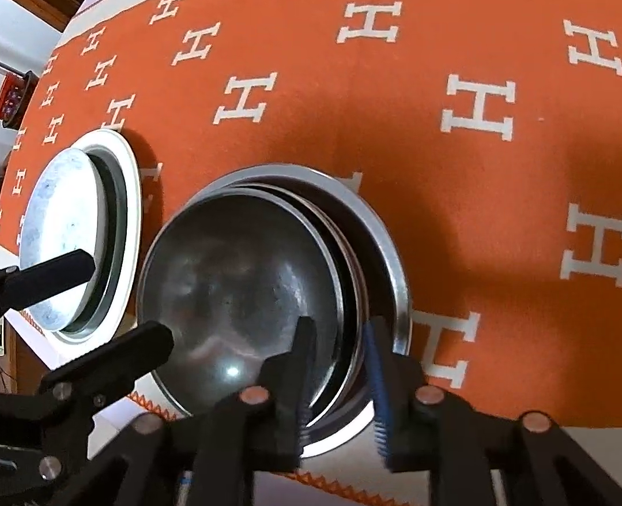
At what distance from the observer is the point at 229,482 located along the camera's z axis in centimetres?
5.4

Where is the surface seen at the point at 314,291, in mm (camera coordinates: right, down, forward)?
(1, 15, 142)

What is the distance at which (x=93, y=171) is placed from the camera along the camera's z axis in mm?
252

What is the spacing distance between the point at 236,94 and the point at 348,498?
30.3 centimetres

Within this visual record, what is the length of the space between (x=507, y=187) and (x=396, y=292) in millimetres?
99

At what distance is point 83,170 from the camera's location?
0.288 meters

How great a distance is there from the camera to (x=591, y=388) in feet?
0.470

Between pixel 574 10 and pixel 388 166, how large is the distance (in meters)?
0.206

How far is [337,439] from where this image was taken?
14.5 cm

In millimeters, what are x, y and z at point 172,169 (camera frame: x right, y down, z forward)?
(-115, -67, 269)

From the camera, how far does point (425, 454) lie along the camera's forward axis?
6.6 centimetres

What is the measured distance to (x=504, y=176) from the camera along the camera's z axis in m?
0.178

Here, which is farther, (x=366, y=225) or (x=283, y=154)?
(x=283, y=154)

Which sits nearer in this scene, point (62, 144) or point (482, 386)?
point (482, 386)

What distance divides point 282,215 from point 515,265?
5.08 inches

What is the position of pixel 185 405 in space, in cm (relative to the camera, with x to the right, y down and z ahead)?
(-6.2, 7.5, 15.3)

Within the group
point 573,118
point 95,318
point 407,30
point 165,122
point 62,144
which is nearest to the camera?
point 573,118

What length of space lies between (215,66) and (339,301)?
0.817 feet

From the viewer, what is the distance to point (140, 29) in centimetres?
33.4

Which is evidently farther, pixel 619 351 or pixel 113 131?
pixel 113 131

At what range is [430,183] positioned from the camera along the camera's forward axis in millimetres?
194

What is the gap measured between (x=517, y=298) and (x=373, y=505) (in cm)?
15.6

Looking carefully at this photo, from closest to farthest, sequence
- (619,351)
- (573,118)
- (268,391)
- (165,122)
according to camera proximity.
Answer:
1. (268,391)
2. (619,351)
3. (573,118)
4. (165,122)
